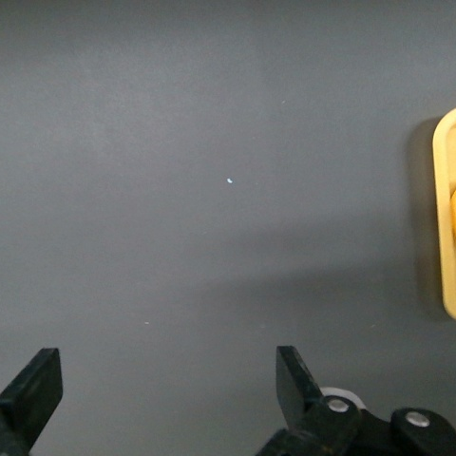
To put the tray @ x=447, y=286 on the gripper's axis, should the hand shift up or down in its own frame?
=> You'd move down.
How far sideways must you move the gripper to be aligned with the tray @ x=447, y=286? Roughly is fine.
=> Approximately 322 millimetres right.
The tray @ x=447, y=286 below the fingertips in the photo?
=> No.
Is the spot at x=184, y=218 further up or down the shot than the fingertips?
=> In the shot, the spot at x=184, y=218 appears further up.
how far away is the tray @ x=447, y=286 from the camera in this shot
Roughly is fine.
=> I'd say 447 millimetres.
